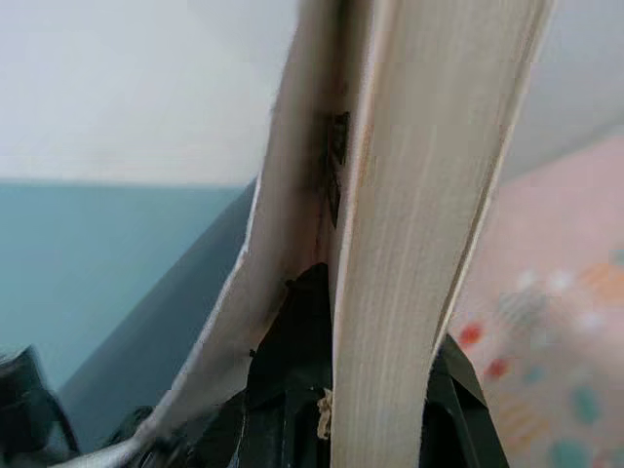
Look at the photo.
What's the camera depth reading for the point at <388, 409>? Measure in meters. 0.061
Check whether the distance from the camera to the point at <598, 370> is below 0.1 meters. no
What's the range from the camera to the point at <573, 314>? Measure in meters. 0.409
Tell me which of the point at <185, 139> and the point at <366, 422> is more distant from the lens. point at <185, 139>
Depth of the point at <598, 429> from the viewer? Measure in meters. 0.319
